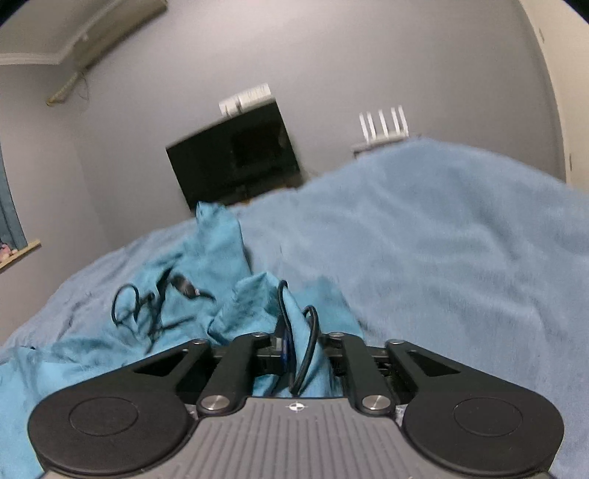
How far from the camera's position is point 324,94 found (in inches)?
55.36

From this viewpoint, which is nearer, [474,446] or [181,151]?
[474,446]

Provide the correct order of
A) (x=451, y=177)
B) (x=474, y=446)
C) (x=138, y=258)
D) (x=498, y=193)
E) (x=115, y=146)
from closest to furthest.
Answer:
(x=474, y=446) → (x=498, y=193) → (x=451, y=177) → (x=138, y=258) → (x=115, y=146)

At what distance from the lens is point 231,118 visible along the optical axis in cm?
139.1

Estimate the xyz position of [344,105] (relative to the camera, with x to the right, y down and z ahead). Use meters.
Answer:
(0.284, -0.883, 1.411)

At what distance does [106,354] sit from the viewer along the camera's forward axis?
31.8 cm

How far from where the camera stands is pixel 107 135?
166.8 cm

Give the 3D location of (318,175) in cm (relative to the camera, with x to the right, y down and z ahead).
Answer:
(13.7, -48.9, 158.6)

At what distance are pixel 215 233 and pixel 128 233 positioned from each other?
1.950m

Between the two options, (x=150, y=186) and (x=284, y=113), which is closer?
(x=284, y=113)

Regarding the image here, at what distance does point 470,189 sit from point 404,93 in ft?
4.460

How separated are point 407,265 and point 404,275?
0.066 ft

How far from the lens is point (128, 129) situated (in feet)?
5.373

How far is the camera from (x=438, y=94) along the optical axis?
1.273 metres

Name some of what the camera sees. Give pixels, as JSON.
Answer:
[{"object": "black cord", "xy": [309, 354]}, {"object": "teal garment", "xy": [257, 306]}]

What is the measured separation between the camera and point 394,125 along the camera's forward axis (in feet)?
4.612

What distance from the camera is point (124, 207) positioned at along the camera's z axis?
1.877 meters

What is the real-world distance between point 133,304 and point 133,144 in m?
1.854
